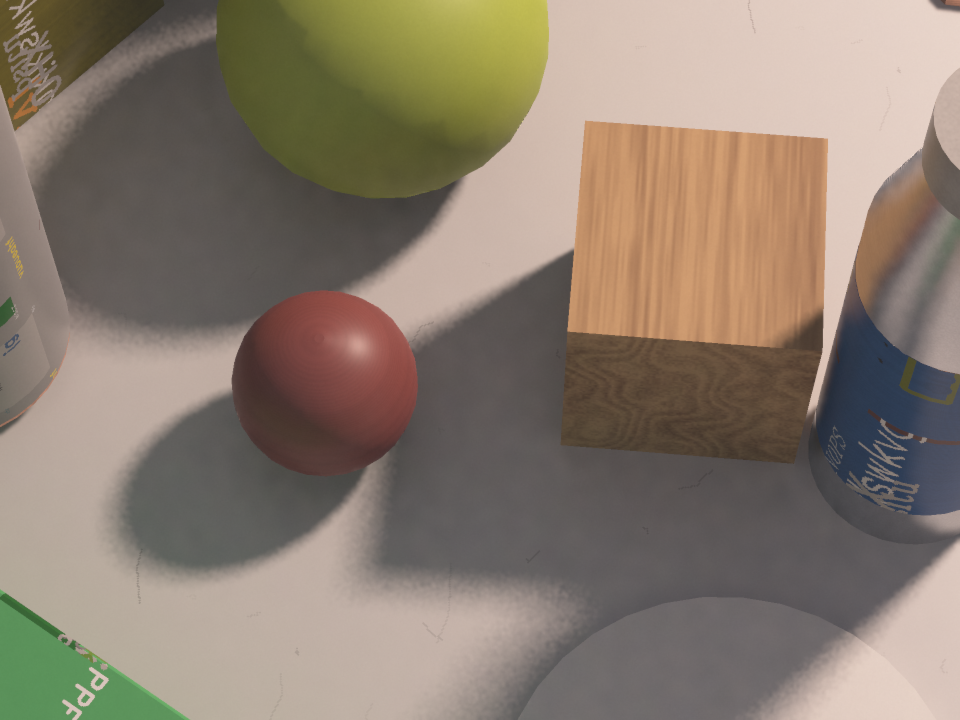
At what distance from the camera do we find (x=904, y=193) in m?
0.44

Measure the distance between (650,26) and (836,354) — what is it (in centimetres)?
13.1

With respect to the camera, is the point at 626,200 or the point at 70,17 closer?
the point at 626,200

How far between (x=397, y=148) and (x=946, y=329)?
13.5cm

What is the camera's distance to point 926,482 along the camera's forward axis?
1.622 ft

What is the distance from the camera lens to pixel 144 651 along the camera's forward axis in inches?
20.08

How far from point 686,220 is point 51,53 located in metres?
0.16

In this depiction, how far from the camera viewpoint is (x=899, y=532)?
517 millimetres

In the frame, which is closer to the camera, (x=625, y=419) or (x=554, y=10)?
(x=625, y=419)

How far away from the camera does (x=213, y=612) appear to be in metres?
0.51

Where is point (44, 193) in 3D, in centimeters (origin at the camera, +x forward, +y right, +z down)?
(56.5, -10.2, -3.9)

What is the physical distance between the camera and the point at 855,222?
1.838ft

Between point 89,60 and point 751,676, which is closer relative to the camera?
point 751,676

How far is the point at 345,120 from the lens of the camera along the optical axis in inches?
20.29

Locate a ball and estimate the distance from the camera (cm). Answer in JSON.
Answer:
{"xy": [324, 383], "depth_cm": 49.8}

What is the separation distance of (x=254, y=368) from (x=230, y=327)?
0.149ft

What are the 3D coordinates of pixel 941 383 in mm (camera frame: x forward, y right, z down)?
(458, 88, 4)

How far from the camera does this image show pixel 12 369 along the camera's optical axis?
51.6 centimetres
